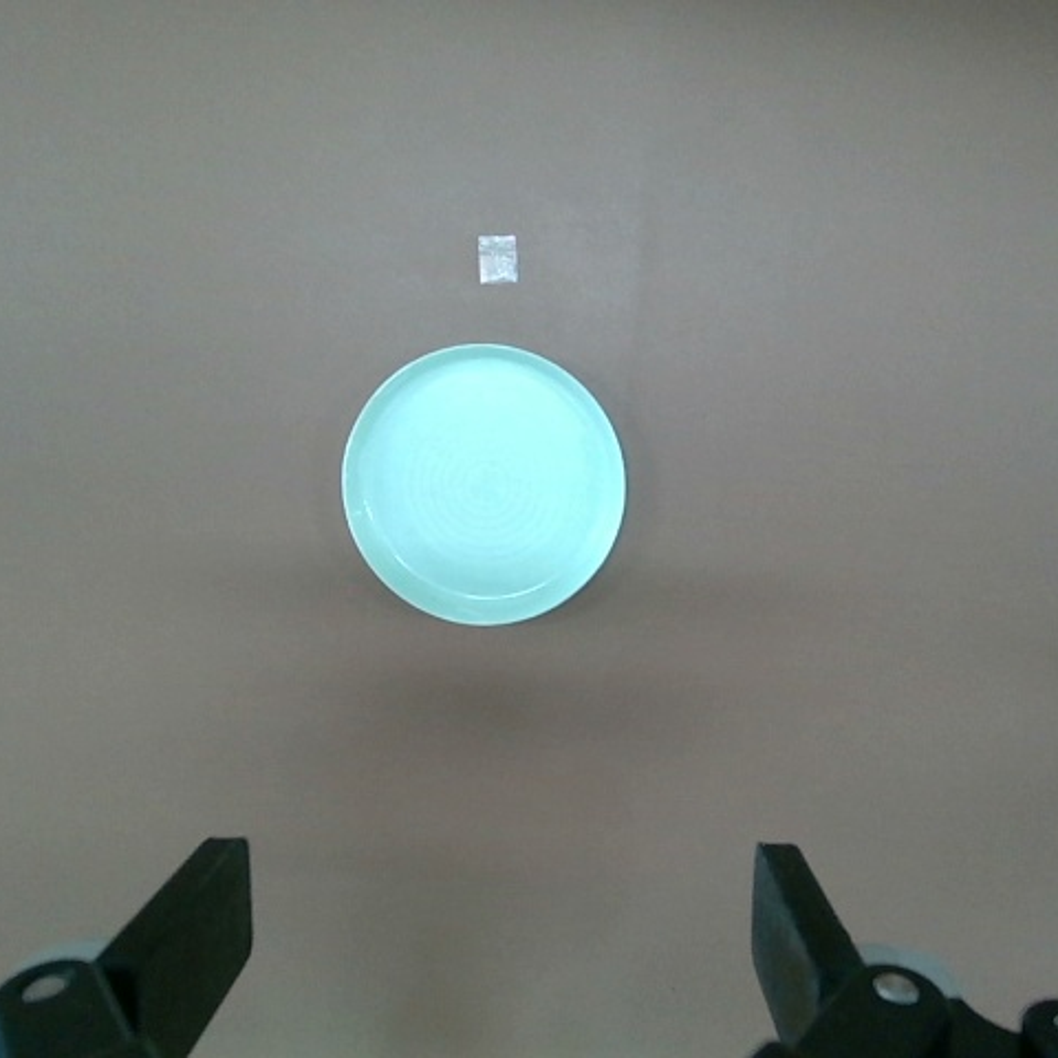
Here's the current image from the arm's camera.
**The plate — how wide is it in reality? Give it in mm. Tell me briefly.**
My estimate is 186 millimeters.

